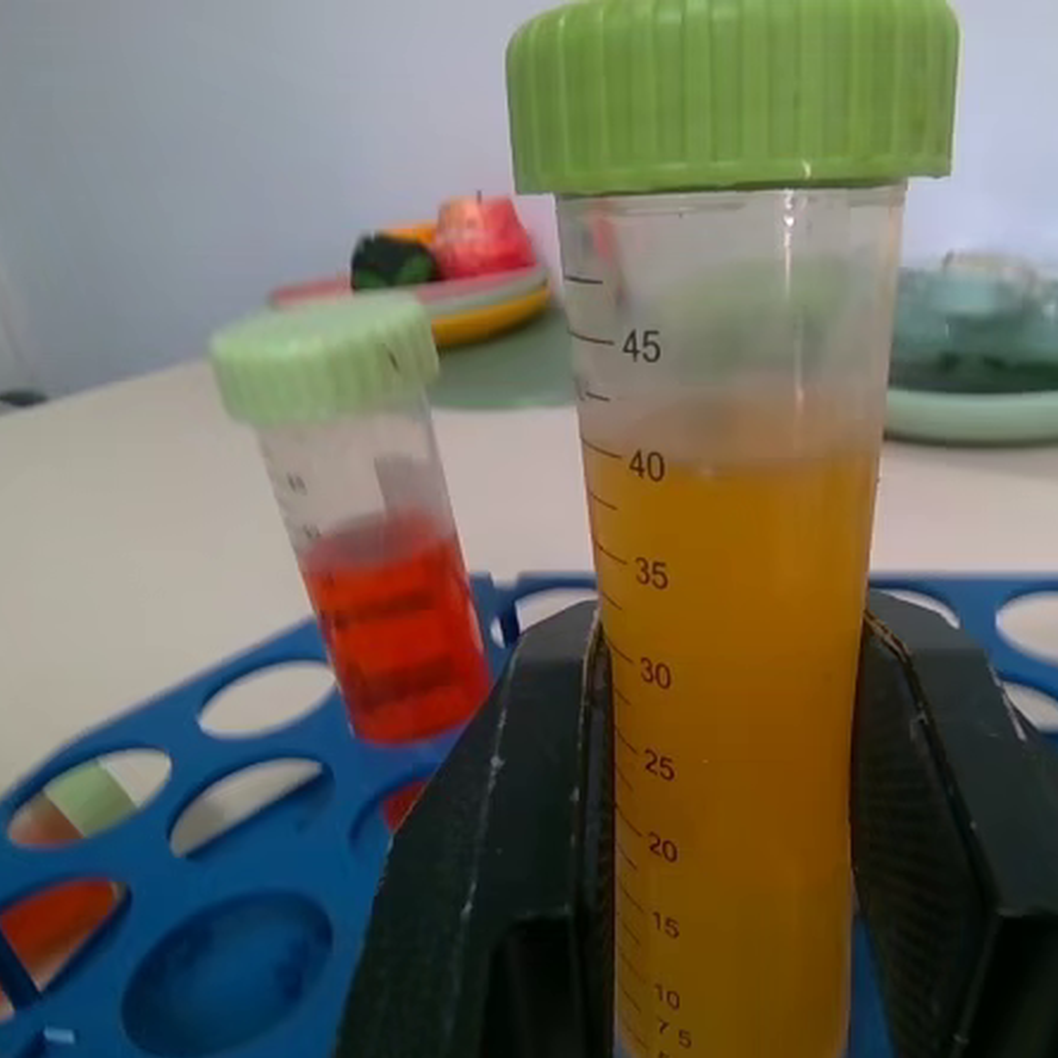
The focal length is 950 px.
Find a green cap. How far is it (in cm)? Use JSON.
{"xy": [632, 94], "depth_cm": 6.2}
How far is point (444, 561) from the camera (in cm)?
16.2
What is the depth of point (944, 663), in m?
0.08
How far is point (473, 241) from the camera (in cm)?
65.4
